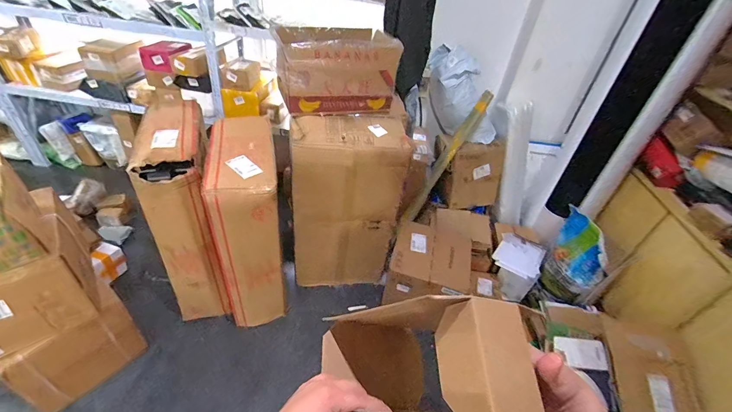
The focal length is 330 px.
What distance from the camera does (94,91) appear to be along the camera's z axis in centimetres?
175.5

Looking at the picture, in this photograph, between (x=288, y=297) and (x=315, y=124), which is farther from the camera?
(x=288, y=297)

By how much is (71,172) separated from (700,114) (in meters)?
2.999

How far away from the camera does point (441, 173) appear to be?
5.163 feet

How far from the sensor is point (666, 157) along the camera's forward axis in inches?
40.22

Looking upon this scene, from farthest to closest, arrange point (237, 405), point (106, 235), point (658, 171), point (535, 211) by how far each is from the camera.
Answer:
point (106, 235), point (535, 211), point (237, 405), point (658, 171)

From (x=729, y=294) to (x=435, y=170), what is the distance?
1.036m

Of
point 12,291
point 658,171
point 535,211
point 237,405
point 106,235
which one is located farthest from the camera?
point 106,235

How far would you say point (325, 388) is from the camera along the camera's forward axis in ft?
1.203

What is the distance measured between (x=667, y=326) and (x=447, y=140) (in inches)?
41.53

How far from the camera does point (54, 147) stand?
1.982 metres

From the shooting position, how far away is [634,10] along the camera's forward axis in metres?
1.056

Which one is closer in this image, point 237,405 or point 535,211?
point 237,405

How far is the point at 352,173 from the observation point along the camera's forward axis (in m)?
1.224

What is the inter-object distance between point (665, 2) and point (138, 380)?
6.849 feet

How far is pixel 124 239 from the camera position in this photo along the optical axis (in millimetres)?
1636

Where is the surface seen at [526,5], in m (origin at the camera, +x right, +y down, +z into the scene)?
(0.649, -0.811, 1.347)

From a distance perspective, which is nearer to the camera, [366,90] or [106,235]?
[366,90]

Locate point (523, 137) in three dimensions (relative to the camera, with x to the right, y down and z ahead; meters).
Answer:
(0.665, -0.289, 1.401)

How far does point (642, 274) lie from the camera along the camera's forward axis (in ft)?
3.573

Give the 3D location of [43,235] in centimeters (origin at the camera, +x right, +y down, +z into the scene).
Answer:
(-87.4, 7.9, 90.2)

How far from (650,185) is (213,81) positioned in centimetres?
187.1

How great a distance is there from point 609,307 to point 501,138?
2.503 ft
